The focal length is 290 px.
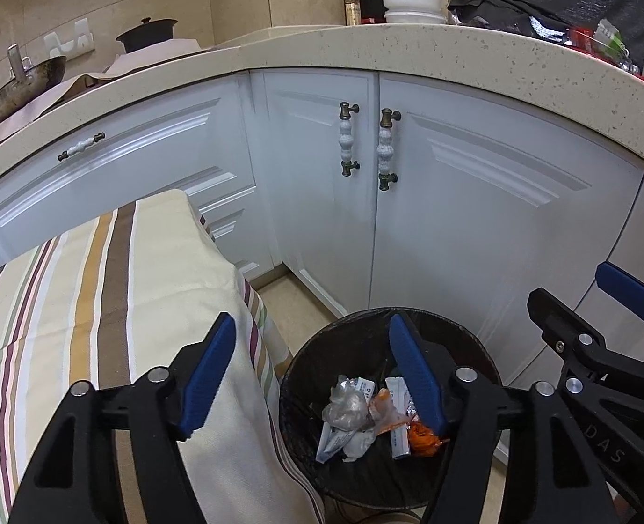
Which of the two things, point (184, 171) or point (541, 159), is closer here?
point (541, 159)

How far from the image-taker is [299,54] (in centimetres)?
37.6

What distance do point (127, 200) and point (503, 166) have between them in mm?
706

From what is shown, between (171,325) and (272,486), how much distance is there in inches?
4.94

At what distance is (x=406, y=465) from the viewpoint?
289mm

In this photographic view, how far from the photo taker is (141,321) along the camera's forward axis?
0.593ft

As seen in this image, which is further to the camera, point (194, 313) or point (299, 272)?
point (299, 272)

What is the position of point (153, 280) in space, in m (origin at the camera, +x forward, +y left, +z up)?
(0.214, 0.142, -0.017)

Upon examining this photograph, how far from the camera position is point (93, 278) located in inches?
8.63

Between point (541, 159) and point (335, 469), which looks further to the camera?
point (335, 469)

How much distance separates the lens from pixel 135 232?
0.898 ft

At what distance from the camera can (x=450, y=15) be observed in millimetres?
539

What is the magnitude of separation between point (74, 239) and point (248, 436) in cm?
34.9

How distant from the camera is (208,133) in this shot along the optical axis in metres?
0.593

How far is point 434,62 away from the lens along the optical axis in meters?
0.223

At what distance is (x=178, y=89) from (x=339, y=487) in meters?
0.736

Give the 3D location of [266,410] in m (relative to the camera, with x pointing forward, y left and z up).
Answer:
(0.181, 0.038, -0.104)

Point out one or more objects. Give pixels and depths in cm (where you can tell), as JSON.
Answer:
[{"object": "black trash bin", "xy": [313, 472], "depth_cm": 24.3}, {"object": "striped cloth", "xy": [103, 293], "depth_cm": 20.4}, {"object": "speckled countertop", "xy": [453, 51], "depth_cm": 19.9}, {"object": "crumpled clear plastic wad", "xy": [345, 406]}]
